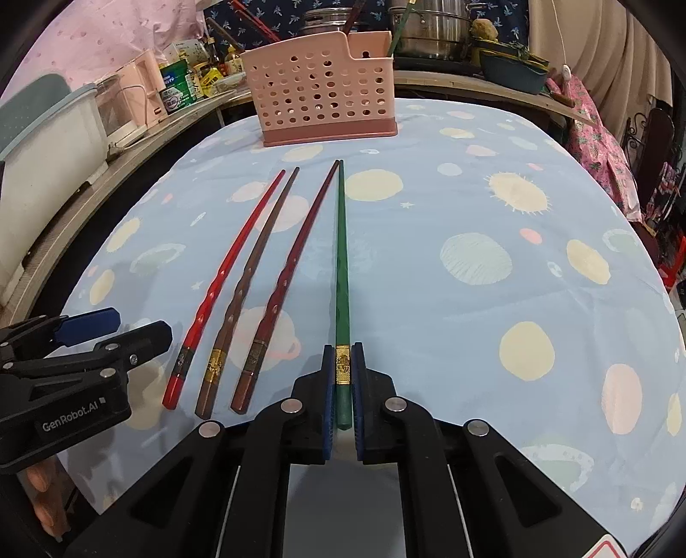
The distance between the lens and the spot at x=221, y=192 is 10.1 inches.
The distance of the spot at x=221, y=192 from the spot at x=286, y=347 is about 8.3 inches.
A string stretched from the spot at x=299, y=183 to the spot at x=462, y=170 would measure 6.3 inches.
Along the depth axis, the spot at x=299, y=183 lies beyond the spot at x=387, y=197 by 1.3 inches.
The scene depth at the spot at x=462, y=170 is 8.9 inches.
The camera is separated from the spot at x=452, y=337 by 5.1 inches.
